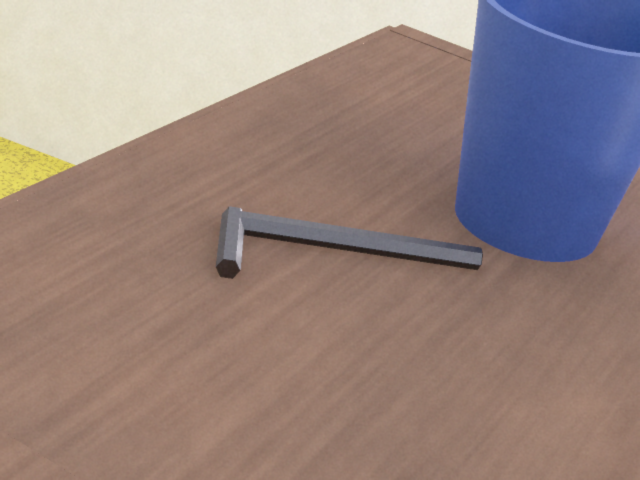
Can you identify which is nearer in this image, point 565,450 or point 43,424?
point 43,424

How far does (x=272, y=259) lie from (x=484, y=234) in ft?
0.246

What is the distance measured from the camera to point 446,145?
1.462 ft

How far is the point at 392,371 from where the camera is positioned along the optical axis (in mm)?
315

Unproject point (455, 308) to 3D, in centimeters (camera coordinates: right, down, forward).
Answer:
(4.0, 2.0, 34.8)

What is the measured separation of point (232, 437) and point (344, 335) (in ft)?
0.185

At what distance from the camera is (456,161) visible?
435 mm

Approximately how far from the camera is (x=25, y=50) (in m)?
3.304

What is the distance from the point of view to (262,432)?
0.933 ft

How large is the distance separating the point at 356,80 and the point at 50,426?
0.250 m

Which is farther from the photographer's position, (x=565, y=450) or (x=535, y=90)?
(x=535, y=90)

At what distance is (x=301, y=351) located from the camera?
316mm

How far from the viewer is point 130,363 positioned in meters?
0.298

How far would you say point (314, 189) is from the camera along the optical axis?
0.396 meters

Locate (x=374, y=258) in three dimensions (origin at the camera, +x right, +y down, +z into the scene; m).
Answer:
(0.017, 0.006, 0.364)

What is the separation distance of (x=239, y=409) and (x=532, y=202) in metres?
0.128

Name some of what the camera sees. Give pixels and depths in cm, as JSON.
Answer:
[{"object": "hex key", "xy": [332, 239], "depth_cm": 36.1}]

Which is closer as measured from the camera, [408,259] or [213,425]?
[213,425]
